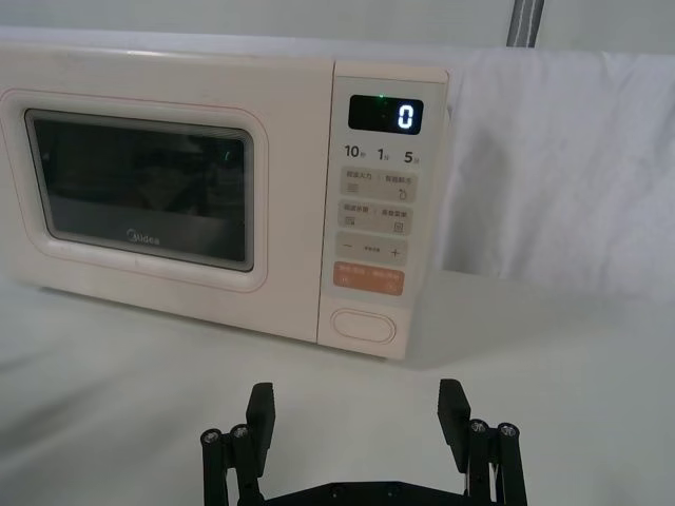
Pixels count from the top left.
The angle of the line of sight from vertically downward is 67 degrees.
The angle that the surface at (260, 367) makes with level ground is 0 degrees.
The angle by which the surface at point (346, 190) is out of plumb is 1 degree.
